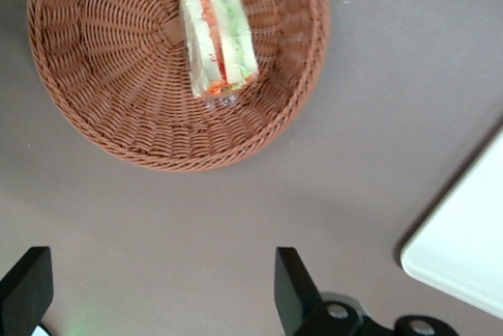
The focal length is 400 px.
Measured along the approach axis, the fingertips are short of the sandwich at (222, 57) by 0.186 m.
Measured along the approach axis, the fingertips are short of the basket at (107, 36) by 0.294 m.
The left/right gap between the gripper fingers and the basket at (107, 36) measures 0.083 m left.
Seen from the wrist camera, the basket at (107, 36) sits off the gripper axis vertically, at 0.102 m up.
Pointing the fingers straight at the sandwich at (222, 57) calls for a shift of 0.034 m right and 0.079 m up.
